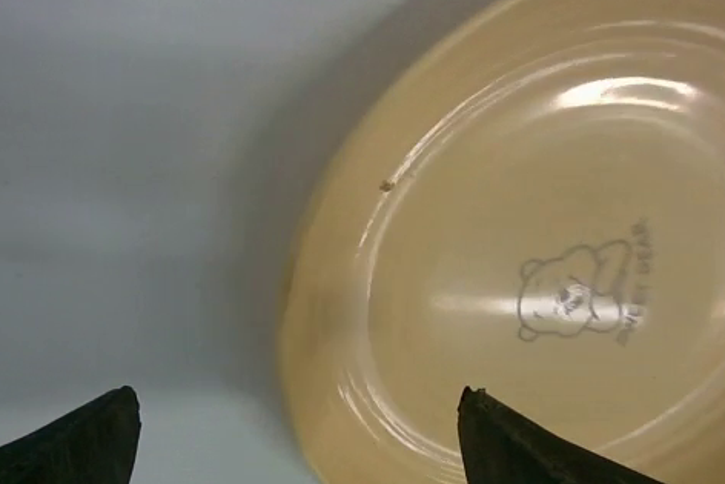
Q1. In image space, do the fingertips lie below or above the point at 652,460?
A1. above

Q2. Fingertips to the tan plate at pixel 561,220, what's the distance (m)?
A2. about 0.098 metres

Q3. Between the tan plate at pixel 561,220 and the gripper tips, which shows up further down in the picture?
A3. the gripper tips

